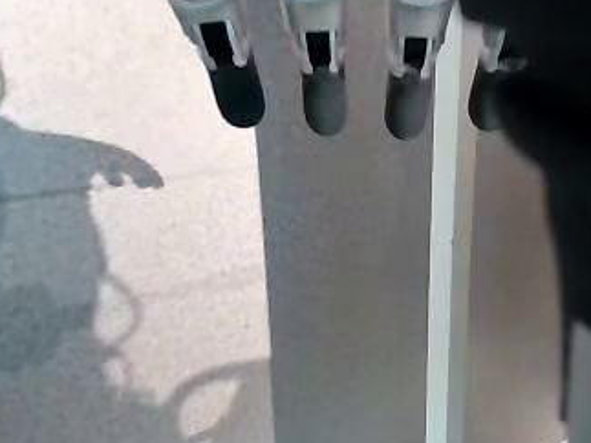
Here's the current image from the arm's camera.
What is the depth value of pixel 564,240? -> About 6.0 centimeters from the camera.
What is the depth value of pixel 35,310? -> About 52.9 centimeters from the camera.
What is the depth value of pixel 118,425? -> About 56.0 centimeters from the camera.
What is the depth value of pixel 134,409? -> About 56.5 centimeters from the camera.
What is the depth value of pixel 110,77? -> About 53.5 centimeters from the camera.
